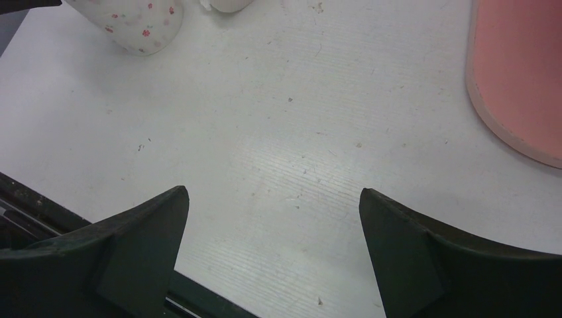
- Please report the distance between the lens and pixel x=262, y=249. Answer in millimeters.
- about 292 millimeters
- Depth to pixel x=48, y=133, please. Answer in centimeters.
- about 41.7 centimeters
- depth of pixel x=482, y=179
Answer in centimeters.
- about 25.7 centimeters
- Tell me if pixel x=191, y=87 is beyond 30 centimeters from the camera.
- yes
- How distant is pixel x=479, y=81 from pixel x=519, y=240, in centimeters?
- about 14.0 centimeters
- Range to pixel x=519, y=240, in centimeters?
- about 23.8 centimeters
